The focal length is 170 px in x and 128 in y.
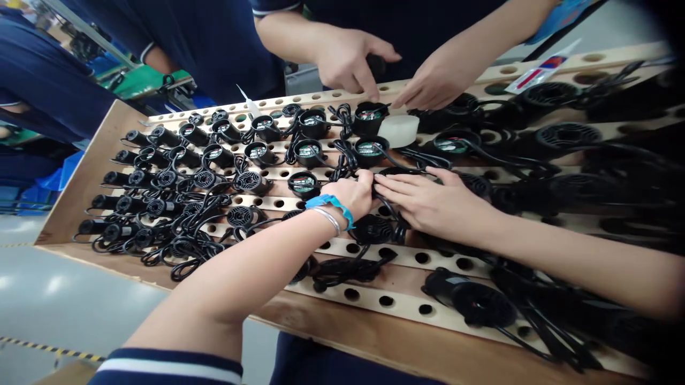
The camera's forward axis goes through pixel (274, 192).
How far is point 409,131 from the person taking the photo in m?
0.308

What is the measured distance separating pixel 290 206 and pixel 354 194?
0.161 m

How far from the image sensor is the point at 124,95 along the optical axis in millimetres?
1021

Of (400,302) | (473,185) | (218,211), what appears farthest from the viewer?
(218,211)

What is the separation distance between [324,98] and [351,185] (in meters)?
0.365

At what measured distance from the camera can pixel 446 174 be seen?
218 millimetres

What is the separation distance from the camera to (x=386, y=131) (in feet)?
1.044

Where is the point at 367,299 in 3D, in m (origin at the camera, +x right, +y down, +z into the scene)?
(0.157, 0.240, 0.284)

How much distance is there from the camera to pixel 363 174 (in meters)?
0.278

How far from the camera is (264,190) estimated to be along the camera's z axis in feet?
1.284

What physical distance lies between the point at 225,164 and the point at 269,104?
27.9 cm

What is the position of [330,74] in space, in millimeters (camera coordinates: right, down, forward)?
(101, -281, 304)

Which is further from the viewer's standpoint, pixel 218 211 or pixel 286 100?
pixel 286 100

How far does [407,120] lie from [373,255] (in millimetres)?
326

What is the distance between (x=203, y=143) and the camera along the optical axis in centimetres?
52.1

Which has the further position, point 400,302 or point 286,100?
point 286,100

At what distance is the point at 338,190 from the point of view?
259mm

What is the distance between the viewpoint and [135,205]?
493mm

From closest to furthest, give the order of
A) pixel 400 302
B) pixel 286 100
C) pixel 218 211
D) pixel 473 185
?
pixel 473 185 → pixel 400 302 → pixel 218 211 → pixel 286 100

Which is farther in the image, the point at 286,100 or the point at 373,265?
the point at 286,100

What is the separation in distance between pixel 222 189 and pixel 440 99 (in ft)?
1.541

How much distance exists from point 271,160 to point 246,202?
0.484 feet

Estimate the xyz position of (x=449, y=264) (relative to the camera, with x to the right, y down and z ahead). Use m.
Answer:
(0.280, 0.153, 0.269)
